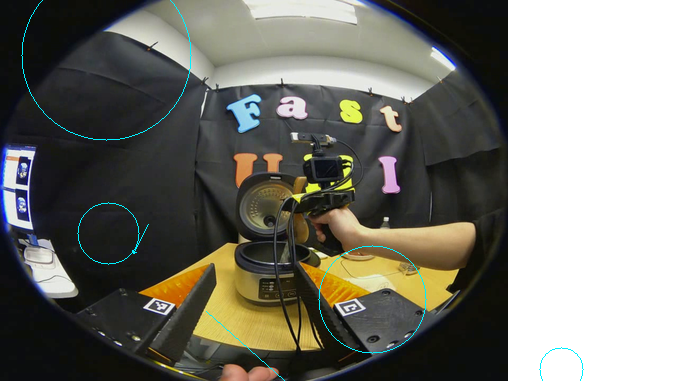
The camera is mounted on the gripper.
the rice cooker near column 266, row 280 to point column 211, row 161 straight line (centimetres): 93.0
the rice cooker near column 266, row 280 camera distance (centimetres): 29.9
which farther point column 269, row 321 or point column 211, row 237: point column 211, row 237
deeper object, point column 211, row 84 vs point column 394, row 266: point column 211, row 84
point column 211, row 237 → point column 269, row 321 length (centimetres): 86.2
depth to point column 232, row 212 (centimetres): 103.0
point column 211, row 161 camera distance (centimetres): 106.8
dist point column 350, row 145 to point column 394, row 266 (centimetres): 85.0
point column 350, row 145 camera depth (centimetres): 93.9
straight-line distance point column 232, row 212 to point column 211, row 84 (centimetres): 120.4
